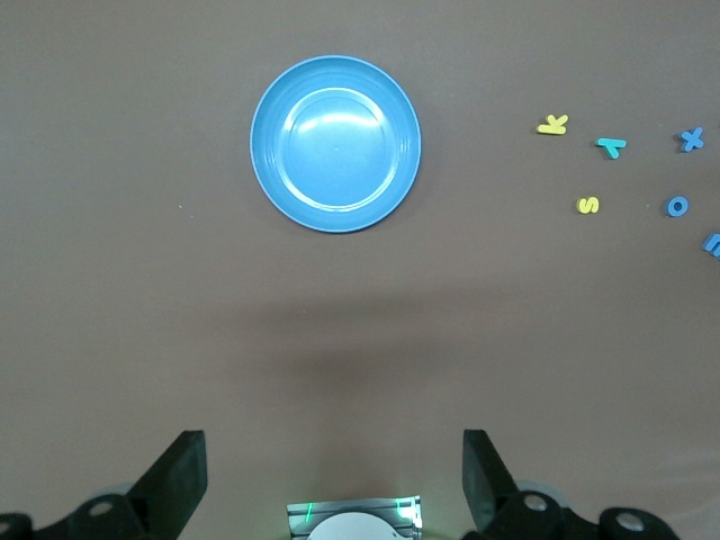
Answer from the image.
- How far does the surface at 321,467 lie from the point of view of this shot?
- ~606 millimetres
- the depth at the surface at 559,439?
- ~604 millimetres
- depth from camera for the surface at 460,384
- ~585 millimetres
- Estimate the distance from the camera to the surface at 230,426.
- ~591 millimetres
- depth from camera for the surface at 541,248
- ~552 millimetres
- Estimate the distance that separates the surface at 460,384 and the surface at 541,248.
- ~207 millimetres
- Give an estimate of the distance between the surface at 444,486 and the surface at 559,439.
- ~174 millimetres
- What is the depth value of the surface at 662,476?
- ~619 millimetres
